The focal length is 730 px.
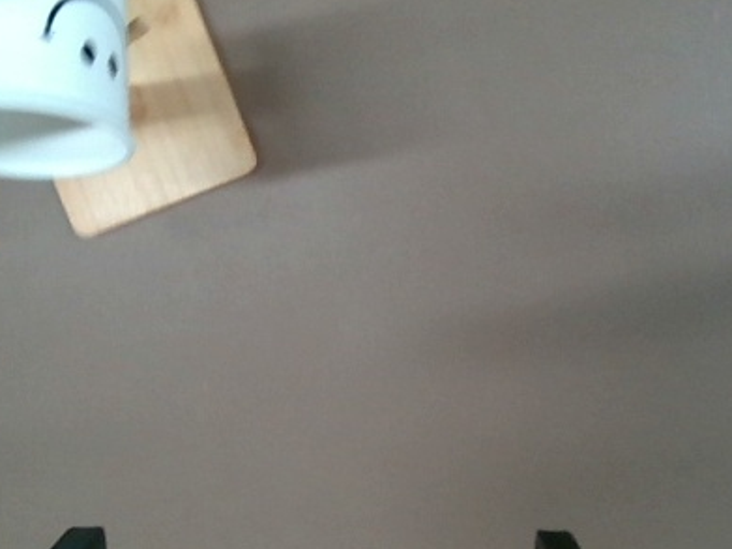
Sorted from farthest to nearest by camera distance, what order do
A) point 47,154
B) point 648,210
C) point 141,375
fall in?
point 141,375 > point 648,210 > point 47,154

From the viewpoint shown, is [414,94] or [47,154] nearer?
[47,154]

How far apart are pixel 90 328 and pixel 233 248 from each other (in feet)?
0.459

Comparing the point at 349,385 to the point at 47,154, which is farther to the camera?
the point at 349,385

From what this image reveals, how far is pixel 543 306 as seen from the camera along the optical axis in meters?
0.579

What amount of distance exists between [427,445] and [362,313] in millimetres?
122

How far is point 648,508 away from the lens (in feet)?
1.937

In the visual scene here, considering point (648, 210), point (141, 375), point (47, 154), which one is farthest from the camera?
point (141, 375)

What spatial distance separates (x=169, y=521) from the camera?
2.025 feet

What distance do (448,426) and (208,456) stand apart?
0.203m

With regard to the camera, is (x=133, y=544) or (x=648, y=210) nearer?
(x=648, y=210)

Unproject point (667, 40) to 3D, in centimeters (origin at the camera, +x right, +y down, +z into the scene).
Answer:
(22.9, -17.8, 55.3)

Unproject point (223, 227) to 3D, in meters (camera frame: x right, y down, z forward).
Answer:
(-0.115, -0.038, 0.589)

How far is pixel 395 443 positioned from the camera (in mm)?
598

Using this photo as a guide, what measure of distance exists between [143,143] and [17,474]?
30.8cm

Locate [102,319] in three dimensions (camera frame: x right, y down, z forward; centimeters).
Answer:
(-22.0, 3.8, 60.3)

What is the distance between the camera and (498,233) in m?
0.576

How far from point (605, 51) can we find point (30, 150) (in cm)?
42.3

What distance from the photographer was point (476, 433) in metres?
0.593

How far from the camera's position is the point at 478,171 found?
0.572 m

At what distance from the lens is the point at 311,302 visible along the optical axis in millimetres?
591

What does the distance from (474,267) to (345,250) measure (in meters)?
0.104

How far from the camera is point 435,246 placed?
0.580 meters
